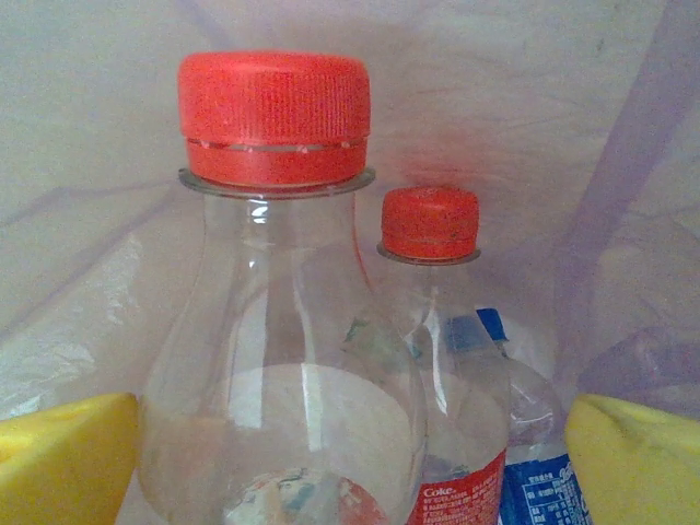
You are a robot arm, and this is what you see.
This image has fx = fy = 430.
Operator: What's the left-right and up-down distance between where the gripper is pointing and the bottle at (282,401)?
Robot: 1.3 cm left / 1.5 cm up
